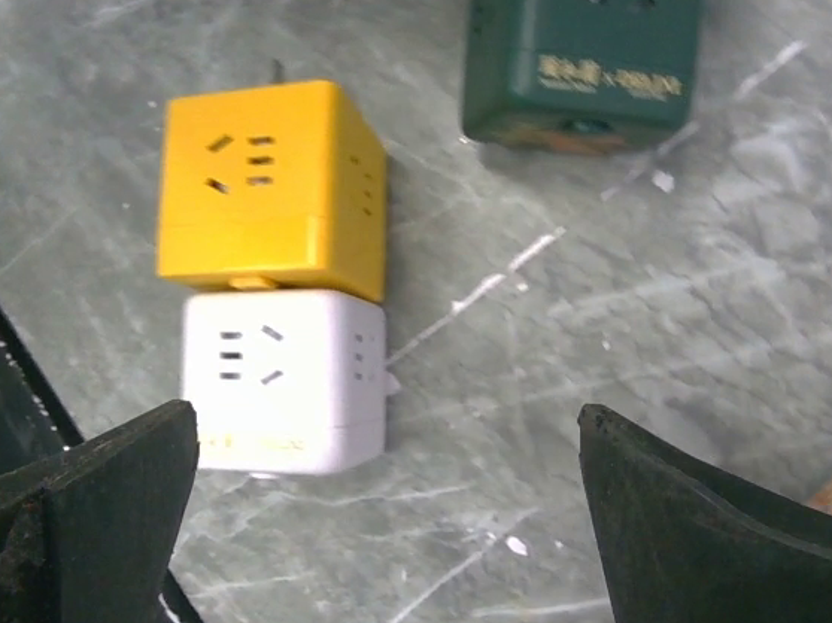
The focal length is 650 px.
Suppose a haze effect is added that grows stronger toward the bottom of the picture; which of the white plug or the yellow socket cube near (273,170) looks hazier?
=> The white plug.
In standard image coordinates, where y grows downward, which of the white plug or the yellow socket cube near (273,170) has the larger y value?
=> The white plug.
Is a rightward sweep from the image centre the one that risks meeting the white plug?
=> No.
